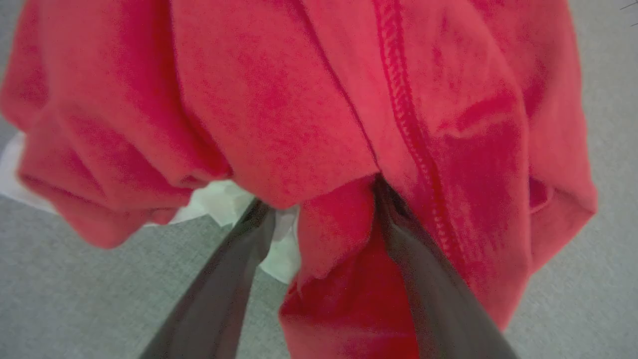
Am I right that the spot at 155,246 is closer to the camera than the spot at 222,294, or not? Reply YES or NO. NO
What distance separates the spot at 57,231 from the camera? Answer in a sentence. In camera coordinates, the spot at 57,231 has a depth of 10.0 centimeters.
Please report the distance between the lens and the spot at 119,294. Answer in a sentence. Along the camera's viewing axis, the spot at 119,294 is 10.3 centimeters out.
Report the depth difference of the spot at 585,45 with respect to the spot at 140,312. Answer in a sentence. The spot at 585,45 is more remote from the camera than the spot at 140,312 by 4.4 centimeters.
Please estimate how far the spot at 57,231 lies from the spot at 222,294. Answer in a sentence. The spot at 57,231 and the spot at 222,294 sit about 9.7 centimeters from each other.
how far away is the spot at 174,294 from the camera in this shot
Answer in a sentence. The camera depth at the spot at 174,294 is 10.3 centimeters.
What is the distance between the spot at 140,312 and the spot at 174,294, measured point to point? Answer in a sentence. The distance separating the spot at 140,312 and the spot at 174,294 is roughly 1.8 centimeters.
